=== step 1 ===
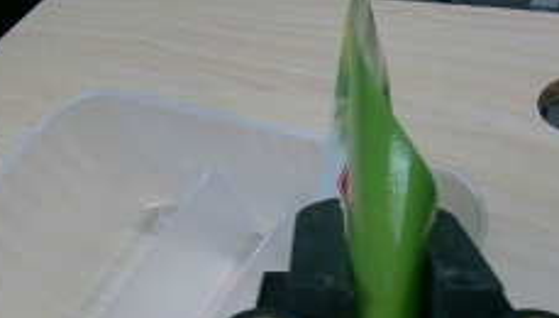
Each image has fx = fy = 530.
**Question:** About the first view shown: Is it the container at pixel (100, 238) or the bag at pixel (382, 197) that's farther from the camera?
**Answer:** The container.

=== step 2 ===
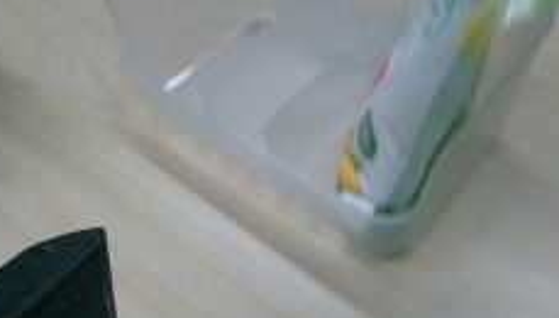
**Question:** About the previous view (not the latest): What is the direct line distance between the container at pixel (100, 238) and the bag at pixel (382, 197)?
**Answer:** 28.3 cm.

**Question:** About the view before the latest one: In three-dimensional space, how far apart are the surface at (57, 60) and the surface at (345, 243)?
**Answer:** 50.2 cm.

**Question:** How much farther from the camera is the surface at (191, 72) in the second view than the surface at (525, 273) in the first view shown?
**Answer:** 15.1 cm.

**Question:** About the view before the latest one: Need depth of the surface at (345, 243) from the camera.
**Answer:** 8.7 cm.

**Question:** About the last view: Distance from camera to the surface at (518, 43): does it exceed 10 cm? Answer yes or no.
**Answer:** Yes.

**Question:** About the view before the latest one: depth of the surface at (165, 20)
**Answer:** 51.7 cm.

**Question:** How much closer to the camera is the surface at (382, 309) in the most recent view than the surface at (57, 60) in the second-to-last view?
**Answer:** 25.5 cm.

